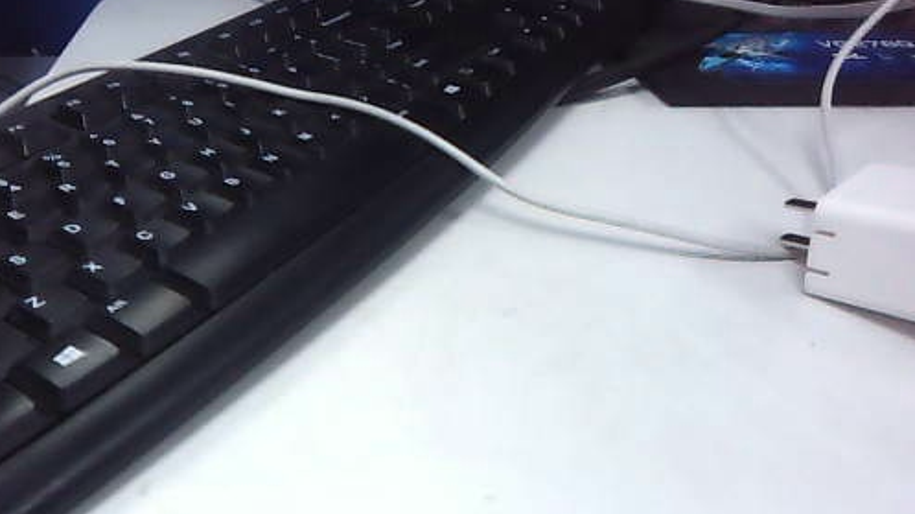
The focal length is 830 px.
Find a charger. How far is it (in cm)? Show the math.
Pixel: (866, 242)
Opposite edges: (856, 175), (856, 304)
Apparent size = 304 - 175 = 129 px
Physical size ~ 3.9 cm
Distance from the camera = focal length * physical size / apparent size = 830 * 3.9 / 129 = 25.1 cm
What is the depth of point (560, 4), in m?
0.378
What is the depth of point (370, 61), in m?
0.318
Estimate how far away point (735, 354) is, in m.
0.231
